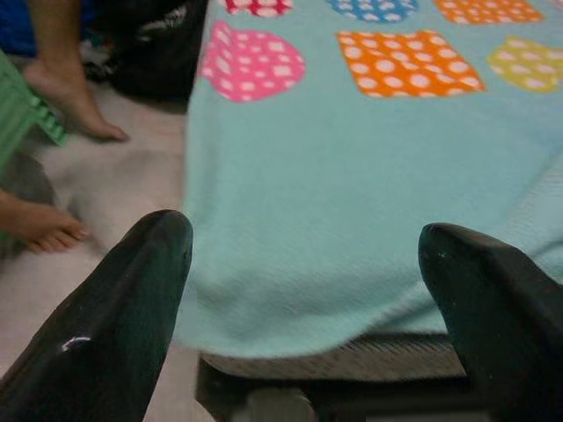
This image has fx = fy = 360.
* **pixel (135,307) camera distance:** 6.5 centimeters
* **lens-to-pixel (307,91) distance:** 34.6 centimeters
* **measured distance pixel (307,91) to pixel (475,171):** 16.7 centimeters
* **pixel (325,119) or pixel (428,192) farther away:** Pixel (325,119)
